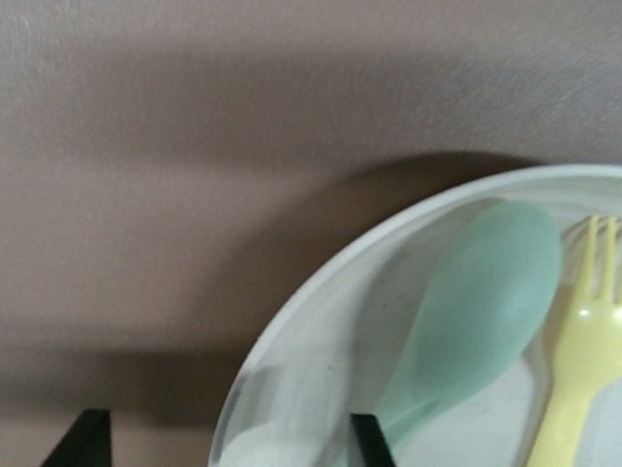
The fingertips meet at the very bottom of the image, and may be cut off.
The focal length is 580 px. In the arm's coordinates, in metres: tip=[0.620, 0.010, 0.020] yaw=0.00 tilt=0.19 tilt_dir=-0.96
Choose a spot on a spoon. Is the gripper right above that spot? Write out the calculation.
Spoon: at (487, 301)
Spot straight below the gripper: (226, 429)
Offset right in the picture ~ 0.076 m
Offset up in the picture ~ 0.043 m
Picture right, in the arm's axes = (cos(yaw), sin(yaw)) = (cos(0.00), sin(0.00)) = (1.000, 0.000)
Picture up, in the arm's axes = (-sin(yaw), cos(yaw)) = (0.000, 1.000)
Move = offset right * picture right + offset up * picture up = 0.076 * (1.000, 0.000) + 0.043 * (0.000, 1.000) = (0.076, 0.043) m
New position = tip + move = (0.620, 0.010) + (0.076, 0.043) = (0.696, 0.053) m
Length of the move = sqrt(0.076**2 + 0.043**2) = 0.087 m
Lined up (within 0.02 m)? 0.087 >= 0.02, so no
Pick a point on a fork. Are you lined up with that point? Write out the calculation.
Fork: at (606, 317)
Spot straight below the gripper: (226, 429)
Offset right in the picture ~ 0.119 m
Offset up in the picture ~ 0.033 m
Picture right, in the arm's axes = (cos(yaw), sin(yaw)) = (cos(0.00), sin(0.00)) = (1.000, 0.000)
Picture up, in the arm's axes = (-sin(yaw), cos(yaw)) = (0.000, 1.000)
Move = offset right * picture right + offset up * picture up = 0.119 * (1.000, 0.000) + 0.033 * (0.000, 1.000) = (0.119, 0.033) m
New position = tip + move = (0.620, 0.010) + (0.119, 0.033) = (0.739, 0.043) m
Length of the move = sqrt(0.119**2 + 0.033**2) = 0.123 m
Lined up (within 0.02 m)? 0.123 >= 0.02, so no
